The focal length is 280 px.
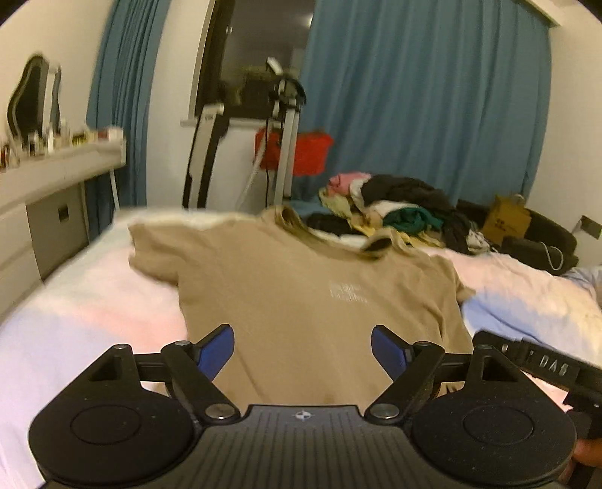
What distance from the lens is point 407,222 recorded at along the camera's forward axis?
1185 millimetres

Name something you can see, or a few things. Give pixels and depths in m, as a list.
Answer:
- bed (94, 286): 0.319 m

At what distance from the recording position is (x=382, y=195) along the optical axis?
1178mm

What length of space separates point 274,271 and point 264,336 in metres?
0.132

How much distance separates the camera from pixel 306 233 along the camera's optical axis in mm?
539

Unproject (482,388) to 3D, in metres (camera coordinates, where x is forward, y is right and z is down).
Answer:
(0.062, 0.050, 0.035)

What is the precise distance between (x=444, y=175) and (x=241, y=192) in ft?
4.106

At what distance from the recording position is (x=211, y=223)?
1.797 feet

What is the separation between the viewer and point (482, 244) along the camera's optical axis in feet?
4.109

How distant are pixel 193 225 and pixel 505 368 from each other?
1.823 ft

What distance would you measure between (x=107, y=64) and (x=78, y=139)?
0.606 meters

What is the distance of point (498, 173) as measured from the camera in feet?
4.952

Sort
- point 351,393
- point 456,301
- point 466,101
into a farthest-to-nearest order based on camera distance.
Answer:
point 466,101 → point 456,301 → point 351,393

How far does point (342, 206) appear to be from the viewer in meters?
1.324

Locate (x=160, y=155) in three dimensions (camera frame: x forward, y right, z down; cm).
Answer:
(153.6, -92.1, -69.5)

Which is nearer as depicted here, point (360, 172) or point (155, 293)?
point (155, 293)

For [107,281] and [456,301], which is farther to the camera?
[456,301]

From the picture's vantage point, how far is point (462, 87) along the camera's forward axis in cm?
126.6
